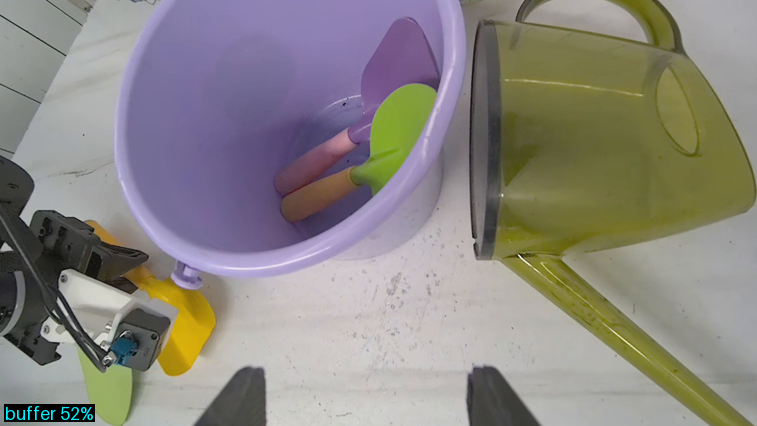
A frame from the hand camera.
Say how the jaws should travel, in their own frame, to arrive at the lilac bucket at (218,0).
Left by 0.108 meters; up by 0.063 meters; forward by 0.229 meters.

